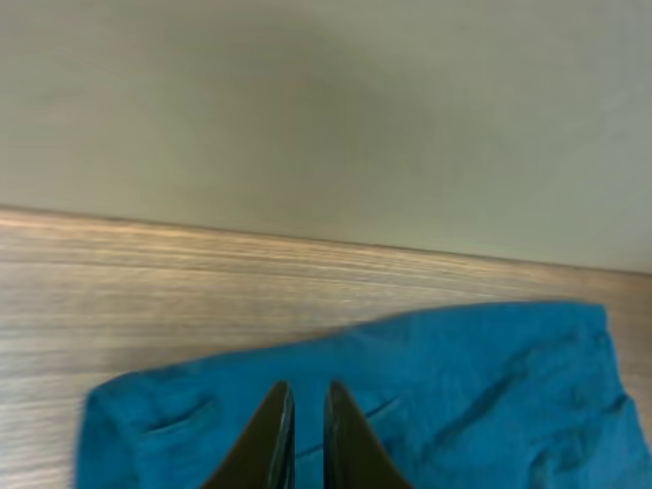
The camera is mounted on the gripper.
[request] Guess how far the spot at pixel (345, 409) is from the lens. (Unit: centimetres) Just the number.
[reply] 7.7
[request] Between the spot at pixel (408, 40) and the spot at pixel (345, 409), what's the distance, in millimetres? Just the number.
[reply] 135
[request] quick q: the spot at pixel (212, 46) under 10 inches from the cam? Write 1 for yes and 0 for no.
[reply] 1
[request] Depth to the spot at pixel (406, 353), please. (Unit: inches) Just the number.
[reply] 13.4
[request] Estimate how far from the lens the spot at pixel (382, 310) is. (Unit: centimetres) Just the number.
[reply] 35.3
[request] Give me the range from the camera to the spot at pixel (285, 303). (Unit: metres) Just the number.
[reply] 0.318
